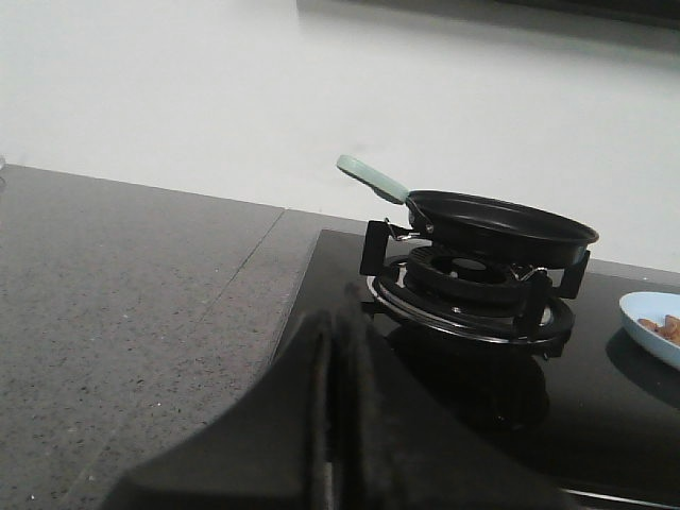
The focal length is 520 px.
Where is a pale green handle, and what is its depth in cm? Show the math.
Position in the image: (371, 179)
Opposite edges: (337, 158), (406, 199)
Apparent size = √((406 − 337)² + (199 − 158)²) = 80 px
Real size ≈ 6.3 cm
Distance = focal length × real size ÷ apparent size = 520 × 6.3 ÷ 80 = 41.0 cm
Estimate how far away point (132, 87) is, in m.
0.713
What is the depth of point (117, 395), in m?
0.279
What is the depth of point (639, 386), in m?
0.367
